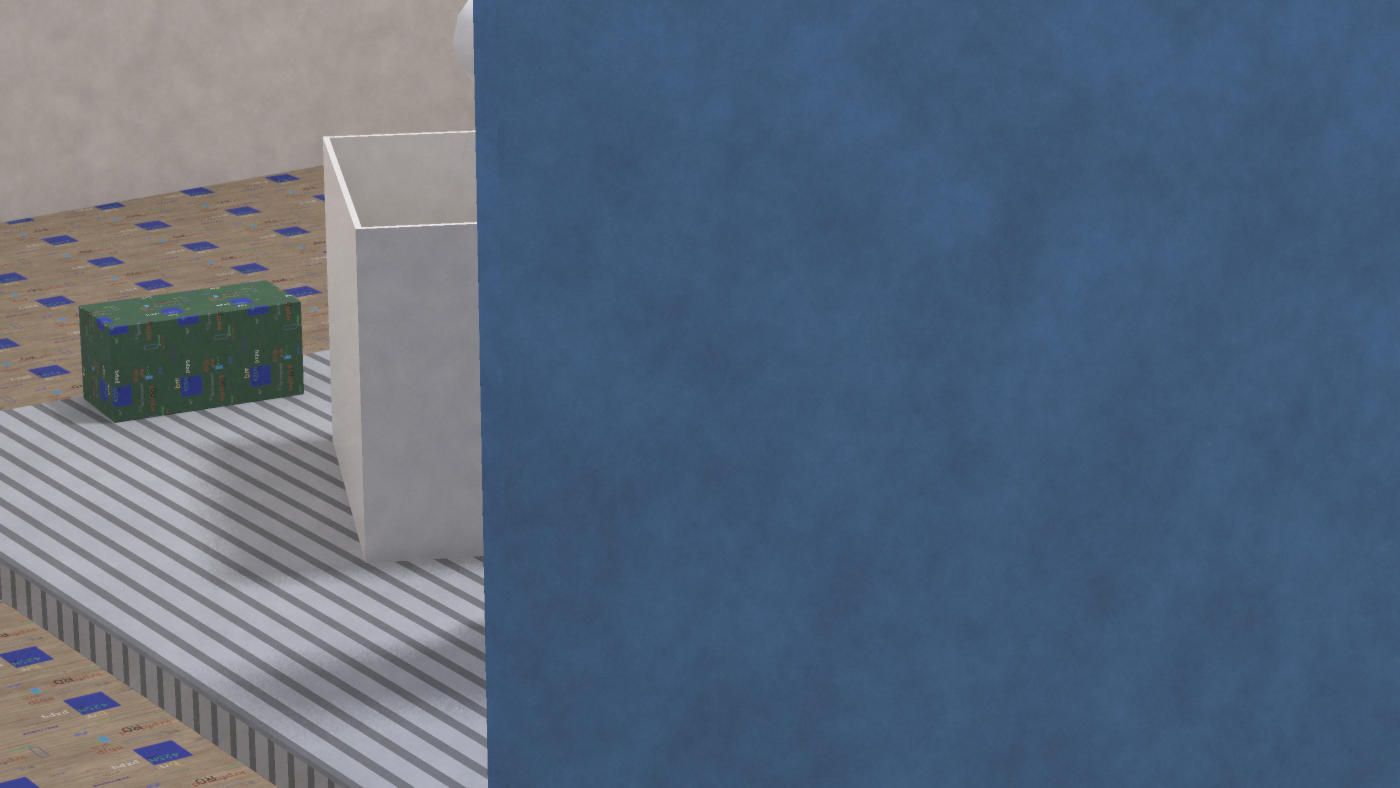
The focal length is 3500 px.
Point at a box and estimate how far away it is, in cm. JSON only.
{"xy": [191, 350], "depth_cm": 253.3}
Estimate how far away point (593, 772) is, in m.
1.758
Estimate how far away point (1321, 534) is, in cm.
203.1
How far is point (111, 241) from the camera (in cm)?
590.7
